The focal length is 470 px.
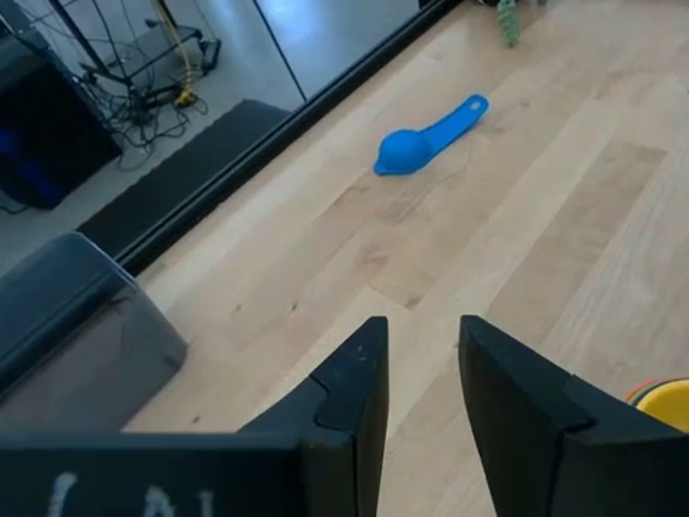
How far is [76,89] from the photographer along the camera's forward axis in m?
2.169

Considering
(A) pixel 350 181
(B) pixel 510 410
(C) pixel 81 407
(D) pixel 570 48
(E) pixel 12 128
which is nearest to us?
(B) pixel 510 410

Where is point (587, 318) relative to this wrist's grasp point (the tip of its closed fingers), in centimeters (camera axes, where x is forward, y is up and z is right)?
(20.1, -2.1, 15.1)

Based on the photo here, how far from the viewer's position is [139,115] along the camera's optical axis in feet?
8.323

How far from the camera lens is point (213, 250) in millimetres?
458

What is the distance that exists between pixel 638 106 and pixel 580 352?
276 millimetres

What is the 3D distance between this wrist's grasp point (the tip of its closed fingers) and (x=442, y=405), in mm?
212

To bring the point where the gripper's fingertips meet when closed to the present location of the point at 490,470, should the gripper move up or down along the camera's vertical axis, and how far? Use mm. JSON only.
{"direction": "down", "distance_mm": 18}

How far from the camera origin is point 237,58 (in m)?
2.734

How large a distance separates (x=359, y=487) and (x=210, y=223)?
0.443 m

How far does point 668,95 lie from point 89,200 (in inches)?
90.26

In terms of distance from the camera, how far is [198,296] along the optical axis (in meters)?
0.423

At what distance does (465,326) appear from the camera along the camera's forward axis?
0.314 feet

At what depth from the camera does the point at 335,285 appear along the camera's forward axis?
39.0 cm

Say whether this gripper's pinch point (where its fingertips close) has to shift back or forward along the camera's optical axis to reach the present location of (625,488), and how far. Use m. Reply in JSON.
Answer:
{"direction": "back", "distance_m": 0.065}

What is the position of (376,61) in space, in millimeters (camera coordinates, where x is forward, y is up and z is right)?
(583, 248, 41)

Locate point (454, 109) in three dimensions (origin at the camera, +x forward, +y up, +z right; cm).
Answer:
(48.2, 15.6, 11.6)

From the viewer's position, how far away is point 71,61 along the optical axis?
8.719ft

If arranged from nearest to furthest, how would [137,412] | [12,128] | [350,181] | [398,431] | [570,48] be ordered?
[398,431]
[137,412]
[350,181]
[570,48]
[12,128]

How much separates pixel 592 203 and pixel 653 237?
5.5 cm

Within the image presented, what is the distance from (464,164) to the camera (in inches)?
17.34

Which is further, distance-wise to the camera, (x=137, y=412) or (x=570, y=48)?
(x=570, y=48)

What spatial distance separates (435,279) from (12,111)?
2279 mm

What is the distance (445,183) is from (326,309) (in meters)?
0.165

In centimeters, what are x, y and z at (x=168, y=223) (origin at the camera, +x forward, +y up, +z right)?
(47.6, 3.5, -17.4)

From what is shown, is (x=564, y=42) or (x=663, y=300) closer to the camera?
(x=663, y=300)

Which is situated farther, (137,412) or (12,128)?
(12,128)
